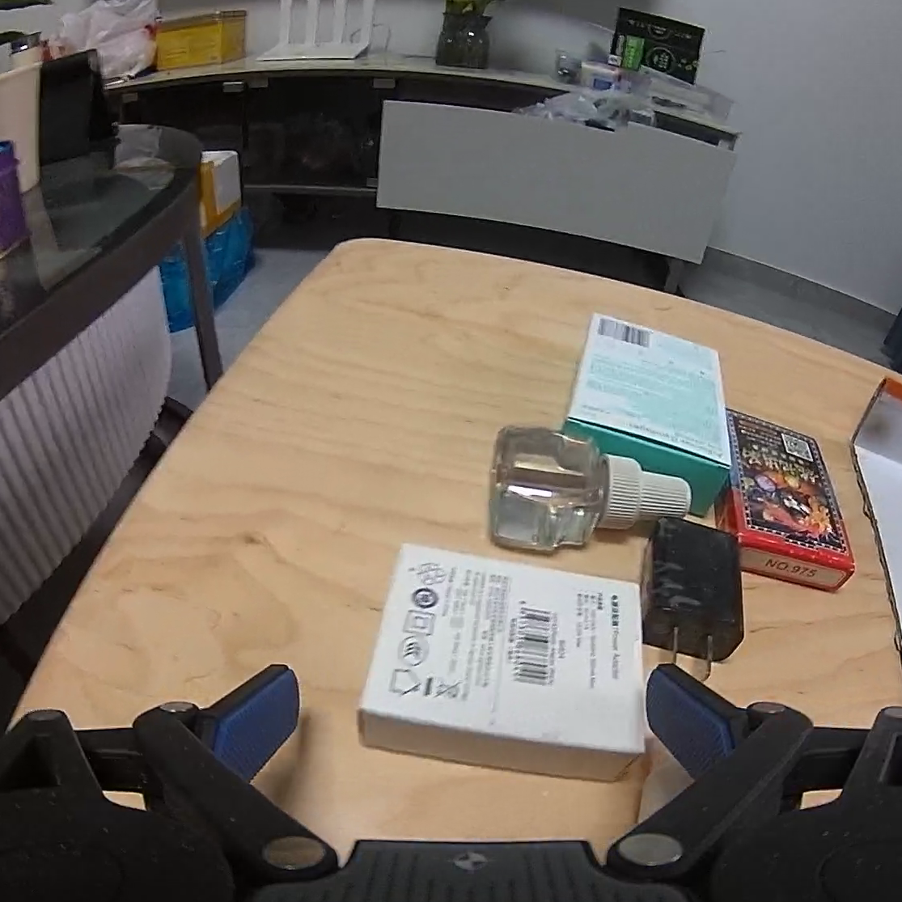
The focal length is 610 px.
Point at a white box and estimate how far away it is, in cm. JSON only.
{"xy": [506, 657], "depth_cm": 16.4}
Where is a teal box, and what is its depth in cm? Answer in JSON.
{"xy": [650, 400], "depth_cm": 24.7}
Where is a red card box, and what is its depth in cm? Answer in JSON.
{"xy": [785, 501], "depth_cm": 23.4}
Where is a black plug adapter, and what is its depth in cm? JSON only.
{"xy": [692, 602], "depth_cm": 19.0}
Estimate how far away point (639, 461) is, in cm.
23.3
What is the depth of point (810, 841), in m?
0.055
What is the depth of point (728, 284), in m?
1.407
